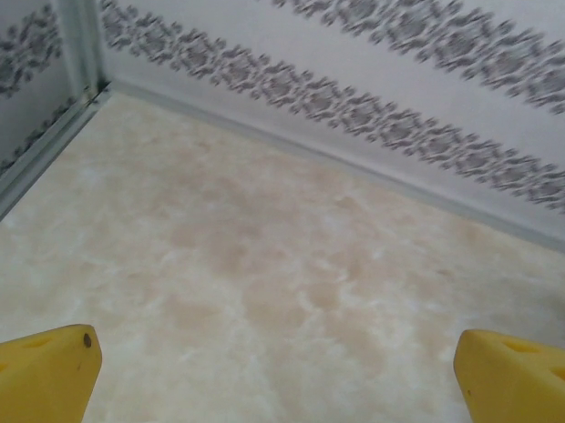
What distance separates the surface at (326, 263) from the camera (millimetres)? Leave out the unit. 434
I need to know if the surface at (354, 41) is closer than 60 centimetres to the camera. Yep
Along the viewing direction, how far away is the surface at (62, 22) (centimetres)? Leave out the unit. 44.3
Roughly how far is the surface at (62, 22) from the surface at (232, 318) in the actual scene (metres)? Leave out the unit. 0.424
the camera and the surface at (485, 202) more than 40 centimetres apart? Yep
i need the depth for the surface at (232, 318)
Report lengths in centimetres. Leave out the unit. 36.6
